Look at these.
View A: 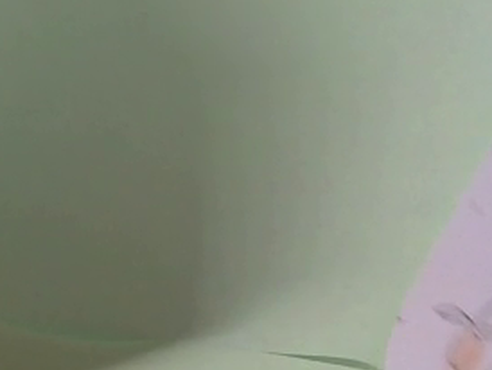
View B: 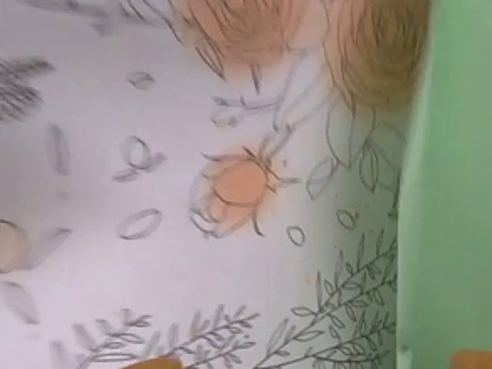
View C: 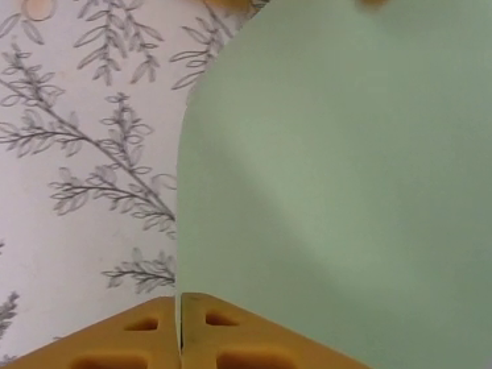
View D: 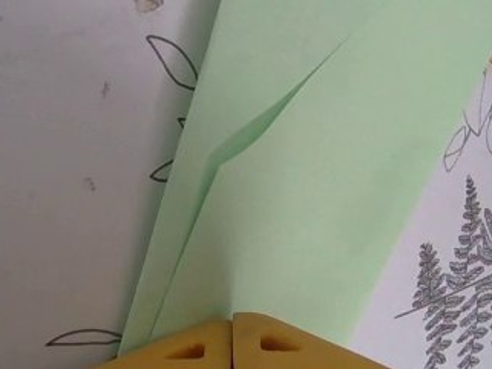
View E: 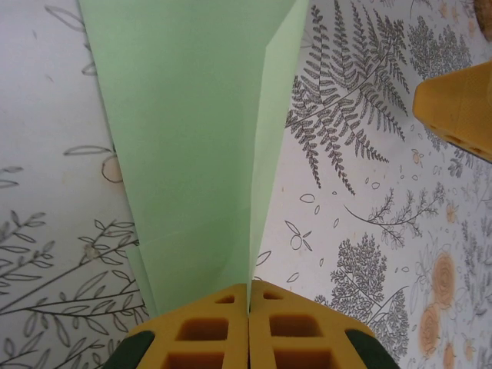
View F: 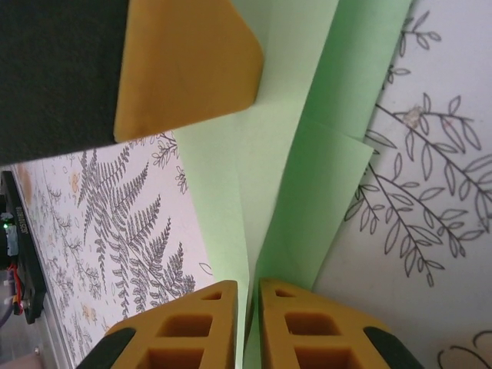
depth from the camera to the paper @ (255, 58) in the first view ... 10.1 cm
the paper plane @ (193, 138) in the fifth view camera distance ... 10.5 cm
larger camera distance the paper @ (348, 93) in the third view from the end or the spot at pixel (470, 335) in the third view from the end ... The spot at pixel (470, 335) in the third view from the end
